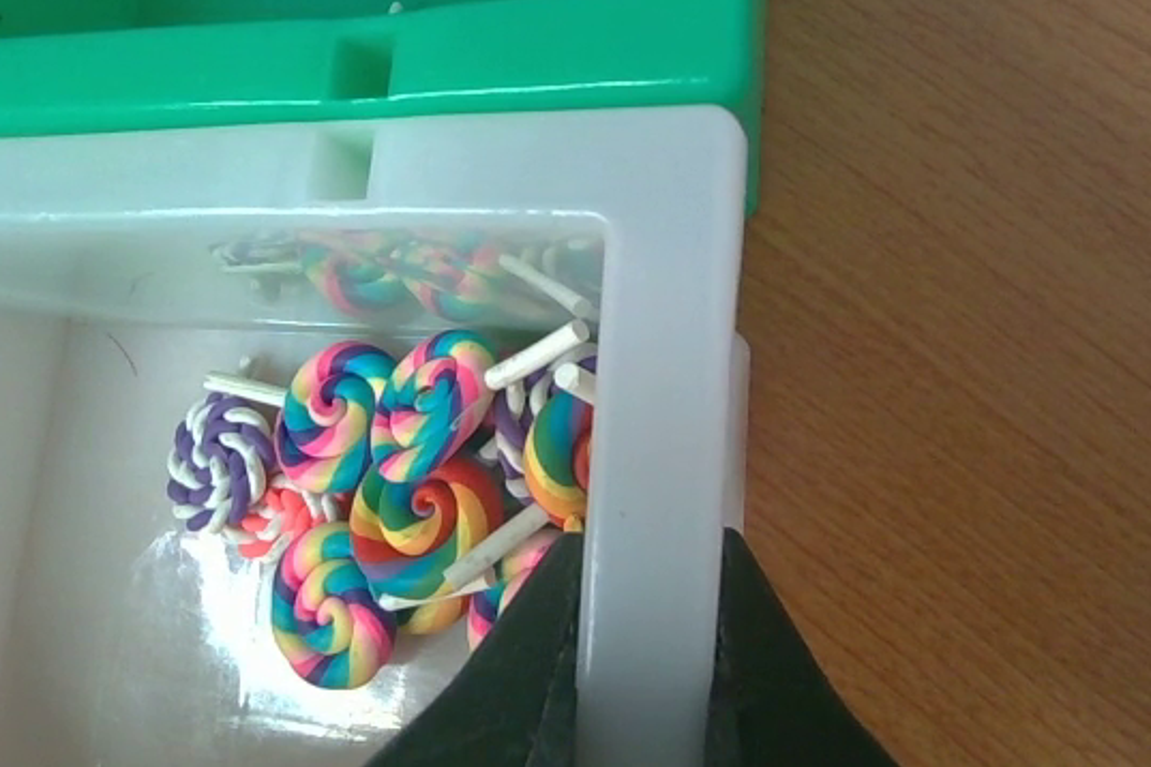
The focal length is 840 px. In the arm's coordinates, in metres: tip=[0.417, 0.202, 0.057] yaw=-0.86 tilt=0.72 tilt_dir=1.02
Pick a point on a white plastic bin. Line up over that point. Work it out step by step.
White plastic bin: at (118, 667)
Going straight down, the gripper lands at: (722, 550)
Error right in the picture ≈ -0.117 m
Error up in the picture ≈ -0.025 m
Picture right, in the arm's axes = (cos(yaw), sin(yaw)) = (cos(-0.86), sin(-0.86)) = (0.652, -0.758)
Picture up, in the arm's axes = (-sin(yaw), cos(yaw)) = (0.758, 0.652)
Move = error right × picture right + error up × picture up = -0.117 × (0.652, -0.758) + (-0.025) × (0.758, 0.652) = (-0.095, 0.072) m
New position = tip + move = (0.417, 0.202) + (-0.095, 0.072) = (0.322, 0.274) m
Distance to move = √((-0.095)² + 0.072²) = 0.119 m
Lined up already (within 0.02 m)? 0.119 ≥ 0.02, so no
